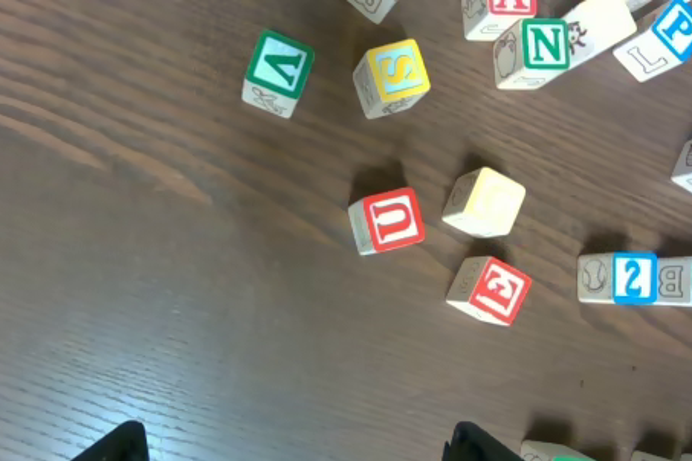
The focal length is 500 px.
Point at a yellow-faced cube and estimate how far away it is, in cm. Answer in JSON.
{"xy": [485, 200], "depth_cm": 27.5}
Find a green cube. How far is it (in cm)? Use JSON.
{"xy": [278, 70], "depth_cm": 25.9}
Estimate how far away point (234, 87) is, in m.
0.287
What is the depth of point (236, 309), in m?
0.285
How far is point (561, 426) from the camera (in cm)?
31.3
